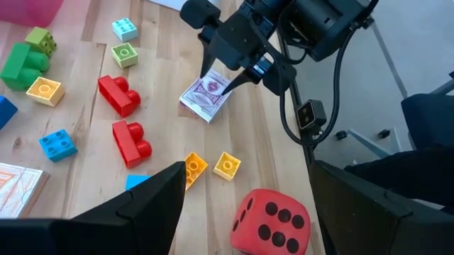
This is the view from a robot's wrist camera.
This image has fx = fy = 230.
(1) What horizontal direction, left or right, takes the red block seen at [135, 147] to the yellow block seen at [46, 91] in this picture?
Solution: left
(2) In the wrist camera image, does the blue block seen at [57, 144] need to be moved right or left to be at the red block seen at [135, 147]?
Solution: right
(3) To get the yellow block seen at [46, 91] to the blue block seen at [57, 144], which way does it have to go in the frame: down or up?
Solution: down
